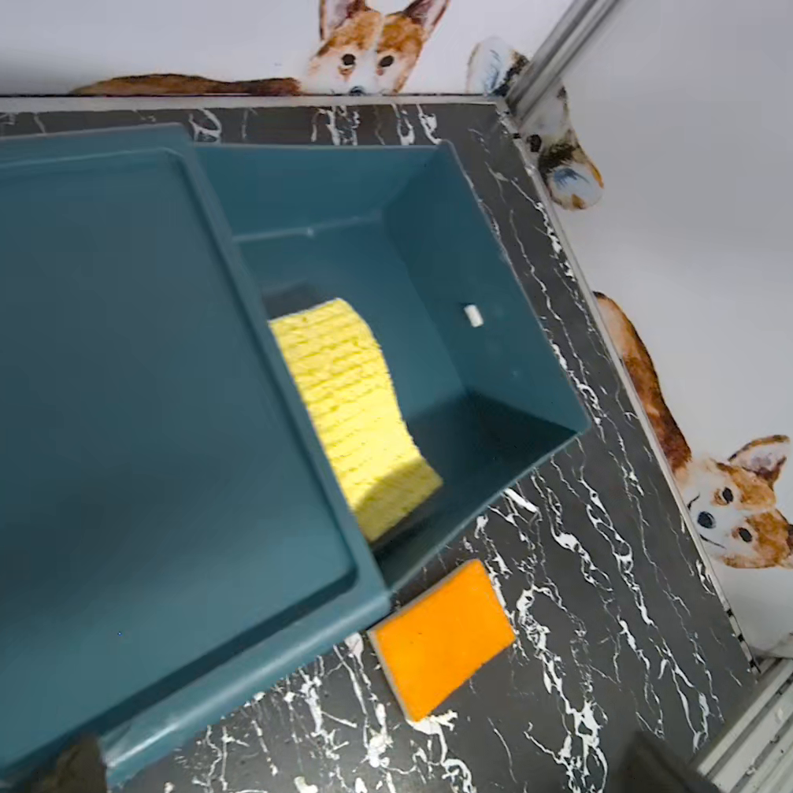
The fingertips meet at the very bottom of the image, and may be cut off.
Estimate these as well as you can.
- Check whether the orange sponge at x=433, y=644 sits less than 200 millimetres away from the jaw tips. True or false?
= False.
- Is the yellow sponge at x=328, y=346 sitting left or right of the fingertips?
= left
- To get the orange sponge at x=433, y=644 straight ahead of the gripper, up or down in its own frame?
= down
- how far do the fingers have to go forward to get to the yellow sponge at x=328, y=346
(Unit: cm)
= 19.7
